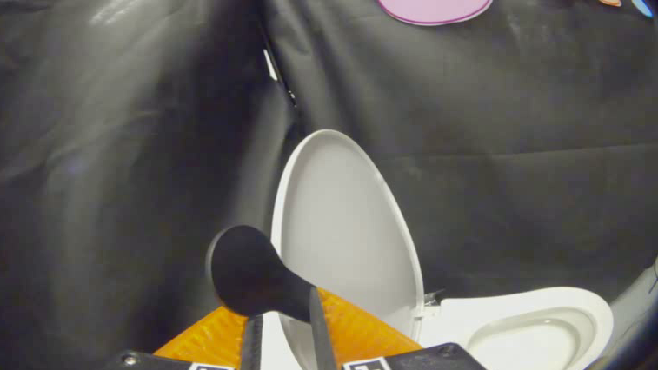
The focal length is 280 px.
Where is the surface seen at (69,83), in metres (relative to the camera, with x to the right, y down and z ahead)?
(-0.295, -0.130, 0.195)

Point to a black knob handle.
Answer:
[247, 271]

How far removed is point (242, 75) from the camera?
428mm

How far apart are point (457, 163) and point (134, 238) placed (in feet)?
1.747

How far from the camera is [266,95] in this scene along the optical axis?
1.567 ft

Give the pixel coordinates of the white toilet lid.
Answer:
(346, 221)

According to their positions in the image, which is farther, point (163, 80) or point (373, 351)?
point (163, 80)

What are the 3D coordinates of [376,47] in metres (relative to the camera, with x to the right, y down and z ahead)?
(0.103, -0.305, 0.482)

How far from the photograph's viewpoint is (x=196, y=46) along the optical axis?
33.8 cm

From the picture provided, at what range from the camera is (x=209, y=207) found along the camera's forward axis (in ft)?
1.142

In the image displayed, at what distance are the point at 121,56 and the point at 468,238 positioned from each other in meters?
0.700

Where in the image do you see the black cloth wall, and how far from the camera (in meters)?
(75, 151), 0.204 meters

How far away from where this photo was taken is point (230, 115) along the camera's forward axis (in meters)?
0.394

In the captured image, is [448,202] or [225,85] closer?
[225,85]

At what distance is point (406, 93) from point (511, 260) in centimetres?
47.1

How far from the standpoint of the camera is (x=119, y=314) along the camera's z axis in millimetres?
214

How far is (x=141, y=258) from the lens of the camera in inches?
10.11

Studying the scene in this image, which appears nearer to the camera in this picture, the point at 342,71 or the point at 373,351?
the point at 373,351

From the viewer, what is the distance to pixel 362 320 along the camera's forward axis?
110 millimetres

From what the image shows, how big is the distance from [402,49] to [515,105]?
0.253 metres
